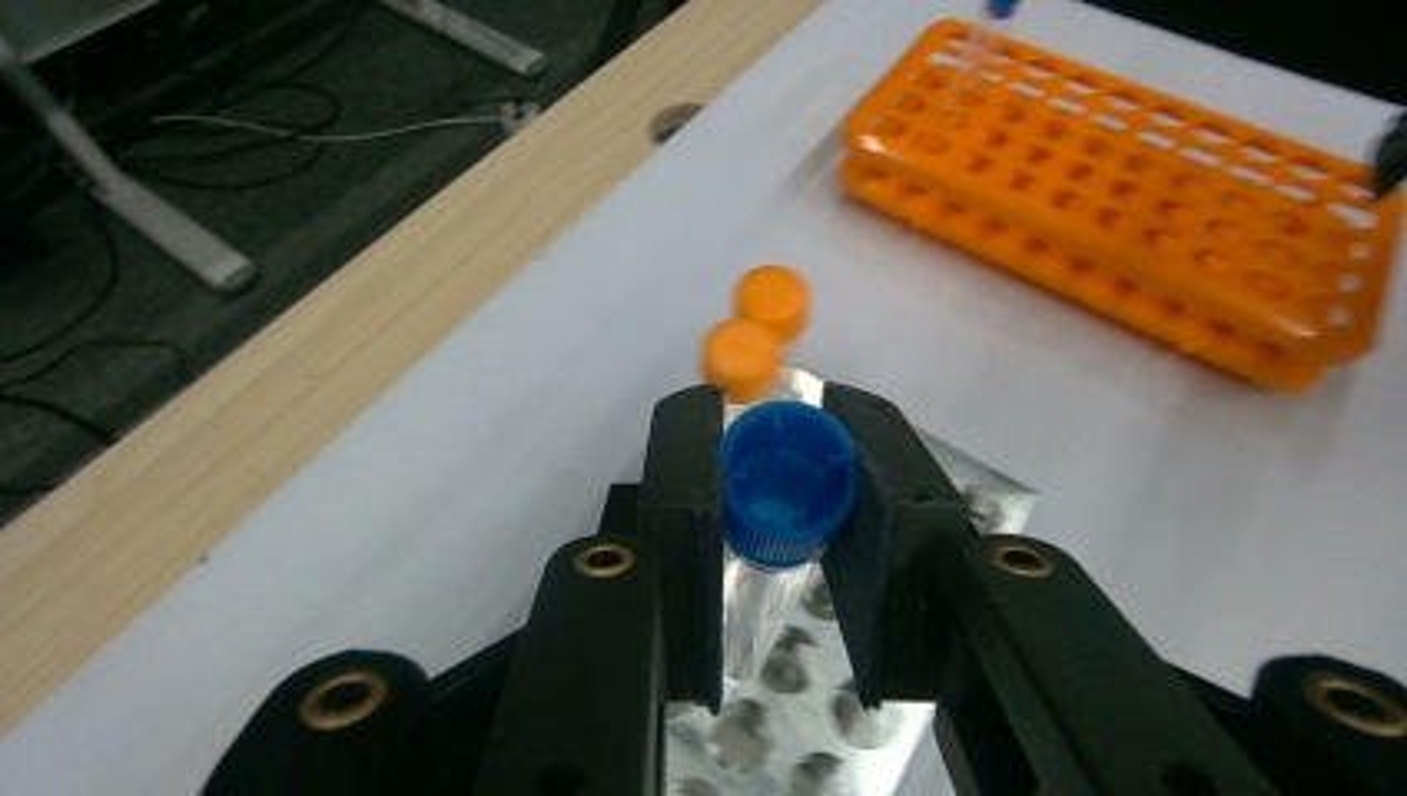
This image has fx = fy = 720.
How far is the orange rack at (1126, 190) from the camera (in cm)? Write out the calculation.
Real span ≈ 24.1 cm
Opposite edges: (852, 110), (1382, 300)
Span in the image = √((1382 − 852)² + (300 − 110)²) = 563 px
Depth = focal length × real span / span in the image = 720 × 24.1 / 563 = 30.8 cm
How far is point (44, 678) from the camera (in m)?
0.281
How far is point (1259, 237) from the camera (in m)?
0.316
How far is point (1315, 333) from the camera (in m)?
0.290
